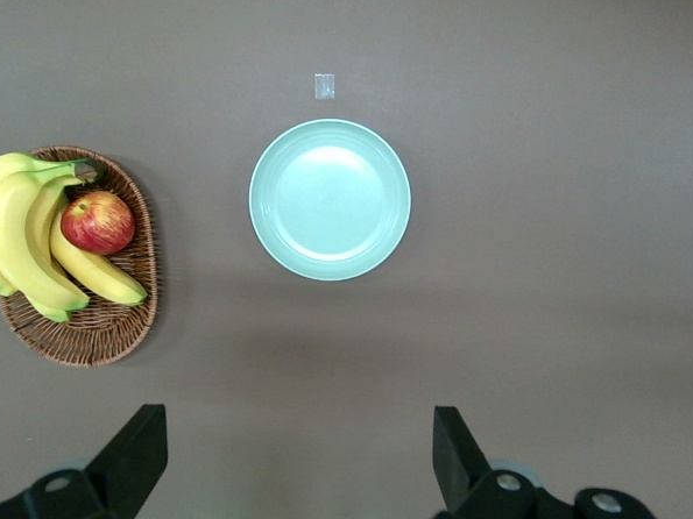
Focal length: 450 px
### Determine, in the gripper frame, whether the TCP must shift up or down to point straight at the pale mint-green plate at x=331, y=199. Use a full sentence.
To aim directly at the pale mint-green plate at x=331, y=199, the end effector must shift, in its own frame, up.

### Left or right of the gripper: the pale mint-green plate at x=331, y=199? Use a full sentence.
The pale mint-green plate at x=331, y=199 is positioned to the gripper's right.

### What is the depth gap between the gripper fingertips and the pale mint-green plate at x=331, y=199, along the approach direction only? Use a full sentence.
In the gripper's forward direction, the gap from the tips to the pale mint-green plate at x=331, y=199 measures 417 millimetres.

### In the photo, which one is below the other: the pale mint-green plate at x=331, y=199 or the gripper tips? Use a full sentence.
The gripper tips appear below the pale mint-green plate at x=331, y=199 in the photo.

